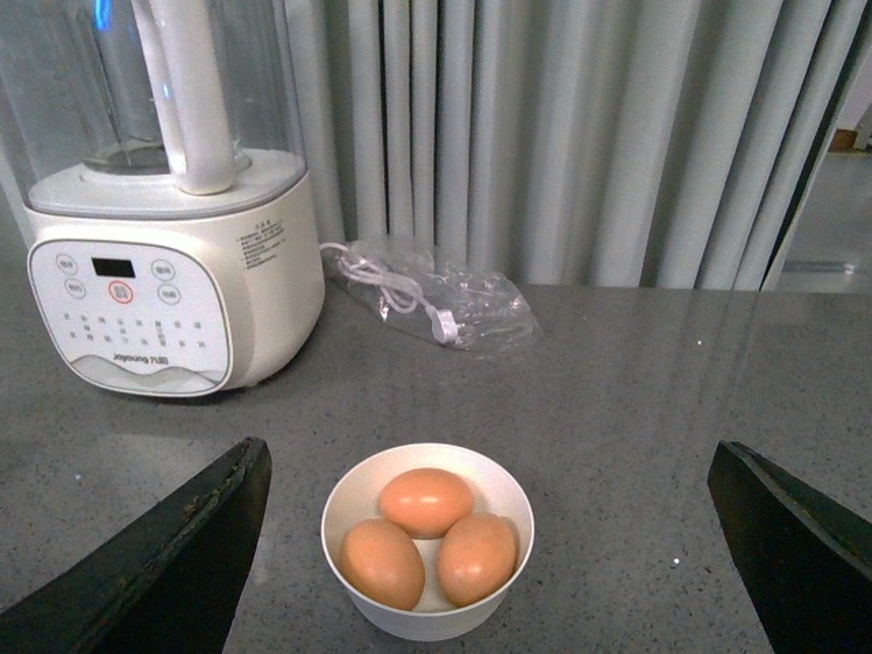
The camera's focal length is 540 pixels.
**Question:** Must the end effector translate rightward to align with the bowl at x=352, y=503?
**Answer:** No.

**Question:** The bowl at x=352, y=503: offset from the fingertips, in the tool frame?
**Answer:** Left by 5.9 centimetres, down by 18.1 centimetres and forward by 15.5 centimetres.

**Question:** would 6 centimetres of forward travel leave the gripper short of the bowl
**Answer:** Yes.

